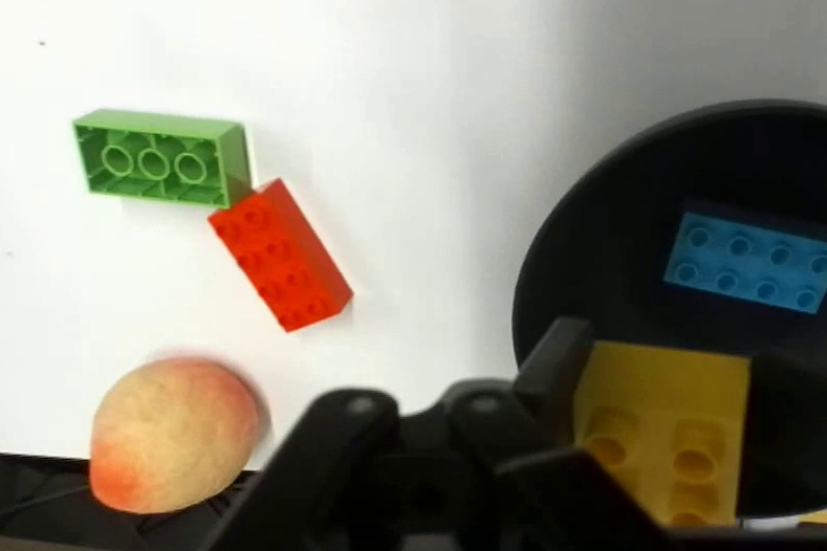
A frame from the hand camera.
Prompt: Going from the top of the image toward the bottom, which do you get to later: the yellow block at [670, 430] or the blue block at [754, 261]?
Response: the yellow block

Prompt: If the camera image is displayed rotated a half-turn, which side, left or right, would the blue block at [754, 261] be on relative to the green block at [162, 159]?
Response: left

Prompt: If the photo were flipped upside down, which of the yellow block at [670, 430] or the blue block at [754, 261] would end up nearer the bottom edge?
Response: the blue block

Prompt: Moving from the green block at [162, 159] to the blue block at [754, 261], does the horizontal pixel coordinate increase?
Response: yes

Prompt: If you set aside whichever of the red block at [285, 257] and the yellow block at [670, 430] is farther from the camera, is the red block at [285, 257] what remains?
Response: no

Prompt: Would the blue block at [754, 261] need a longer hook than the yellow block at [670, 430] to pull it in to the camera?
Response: yes

